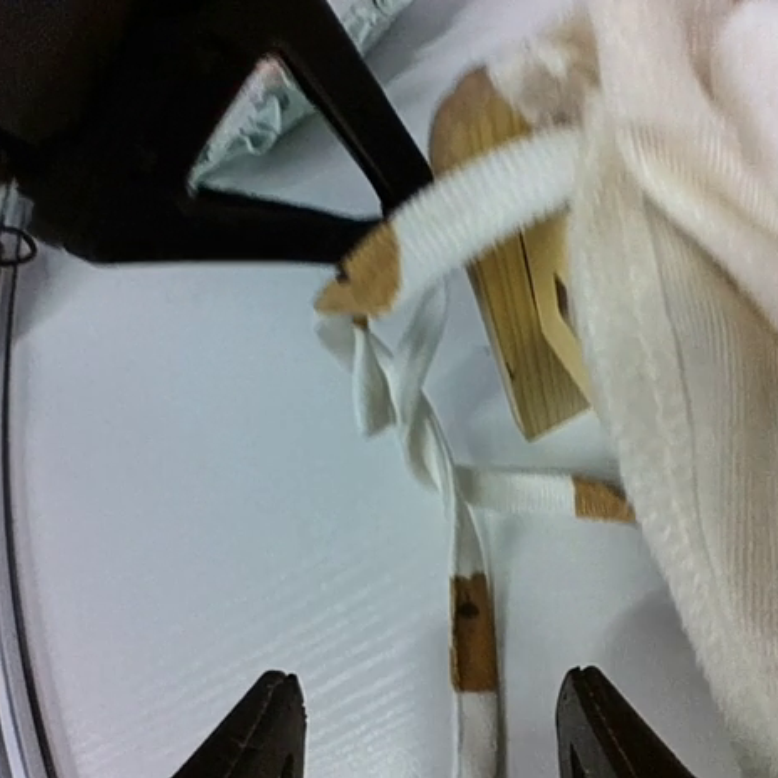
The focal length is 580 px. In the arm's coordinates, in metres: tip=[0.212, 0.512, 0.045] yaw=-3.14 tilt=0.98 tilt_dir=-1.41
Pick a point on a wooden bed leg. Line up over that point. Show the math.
Wooden bed leg: pixel (525, 336)
Where the gripper would land: (477, 694)
Offset right in the image ≈ 0.022 m
Offset up in the image ≈ 0.072 m
Image right, in the arm's axes = (cos(yaw), sin(yaw)) = (cos(-3.14), sin(-3.14)) = (-1.000, -0.002)
Image up, in the arm's axes = (-sin(yaw), cos(yaw)) = (0.002, -1.000)
Move = offset right × image right + offset up × image up = 0.022 × (-1.000, -0.002) + 0.072 × (0.002, -1.000) = (-0.022, -0.072) m
New position = tip + move = (0.212, 0.512) + (-0.022, -0.072) = (0.190, 0.440) m
Length of the move = √((-0.022)² + (-0.072)²) = 0.075 m
Lined up to begin with (within 0.02 m)? 0.075 ≥ 0.02, so no
